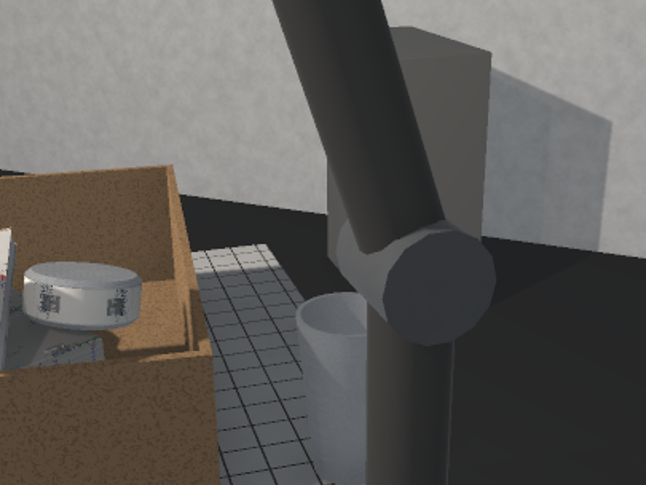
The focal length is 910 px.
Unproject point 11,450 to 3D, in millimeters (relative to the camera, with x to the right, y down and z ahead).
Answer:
(-174, 116, 498)

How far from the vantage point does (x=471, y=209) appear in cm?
279.3

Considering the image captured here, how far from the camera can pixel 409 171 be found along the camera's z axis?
1.314 feet

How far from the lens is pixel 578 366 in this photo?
2595mm

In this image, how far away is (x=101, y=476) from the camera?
0.516 m

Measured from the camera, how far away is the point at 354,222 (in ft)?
1.372

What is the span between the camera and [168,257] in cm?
89.5

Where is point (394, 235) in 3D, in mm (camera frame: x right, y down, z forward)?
(32, -3, 410)

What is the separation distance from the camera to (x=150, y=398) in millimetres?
505

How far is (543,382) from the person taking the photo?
2512 mm

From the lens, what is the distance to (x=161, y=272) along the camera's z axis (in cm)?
89.9

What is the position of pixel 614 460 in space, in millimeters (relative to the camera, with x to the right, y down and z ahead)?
(690, 515, 2162)
